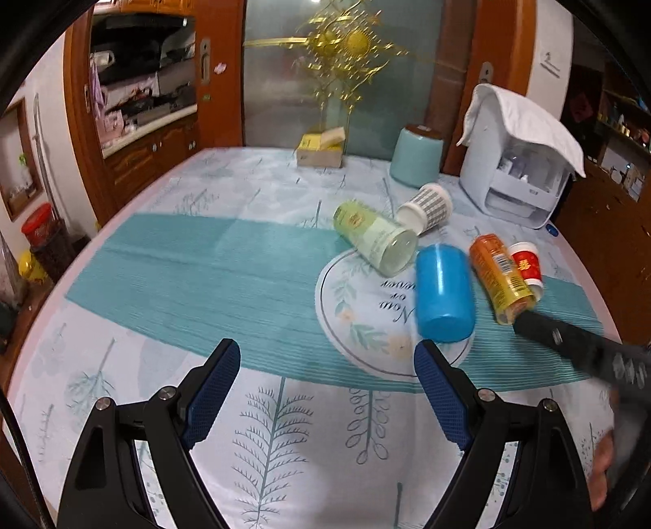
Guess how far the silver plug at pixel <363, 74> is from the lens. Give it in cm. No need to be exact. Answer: I can't answer that: there isn't a silver plug in the photo.
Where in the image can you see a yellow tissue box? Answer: <320, 147>
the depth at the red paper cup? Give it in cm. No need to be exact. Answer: 28 cm
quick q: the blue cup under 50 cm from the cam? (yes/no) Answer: yes
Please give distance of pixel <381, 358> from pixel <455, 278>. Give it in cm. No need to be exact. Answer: 11 cm
